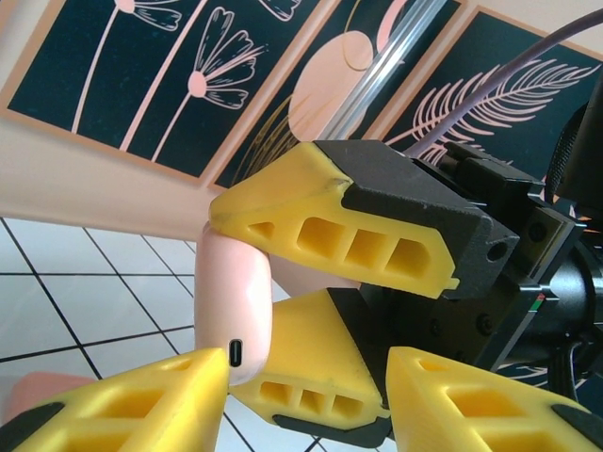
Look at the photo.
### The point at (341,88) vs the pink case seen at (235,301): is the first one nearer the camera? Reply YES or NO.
NO

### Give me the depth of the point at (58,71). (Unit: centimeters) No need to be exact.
40 centimeters

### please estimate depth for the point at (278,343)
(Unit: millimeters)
132 millimeters

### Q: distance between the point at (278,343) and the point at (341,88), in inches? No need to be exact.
30 inches

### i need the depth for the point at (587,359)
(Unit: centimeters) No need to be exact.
14 centimeters

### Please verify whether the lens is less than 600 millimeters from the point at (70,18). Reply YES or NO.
YES

